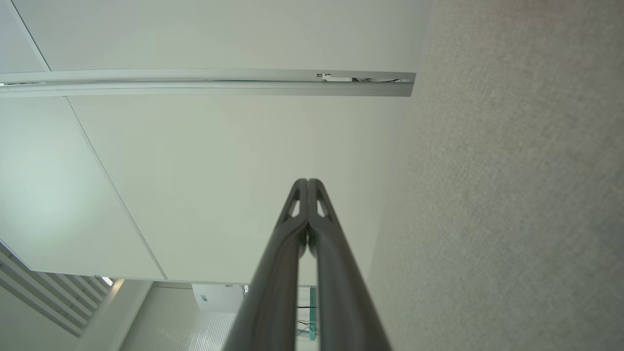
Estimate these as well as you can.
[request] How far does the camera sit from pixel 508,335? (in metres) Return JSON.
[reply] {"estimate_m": 0.155}
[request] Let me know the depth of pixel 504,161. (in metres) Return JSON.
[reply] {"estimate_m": 0.164}
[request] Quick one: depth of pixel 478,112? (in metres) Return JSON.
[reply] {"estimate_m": 0.192}
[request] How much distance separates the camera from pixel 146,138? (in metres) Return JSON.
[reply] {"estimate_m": 0.761}
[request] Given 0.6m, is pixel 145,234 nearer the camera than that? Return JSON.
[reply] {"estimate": false}
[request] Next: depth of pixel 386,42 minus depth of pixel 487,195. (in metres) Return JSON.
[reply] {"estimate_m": 0.397}
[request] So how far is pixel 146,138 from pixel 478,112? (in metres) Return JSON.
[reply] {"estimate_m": 0.883}
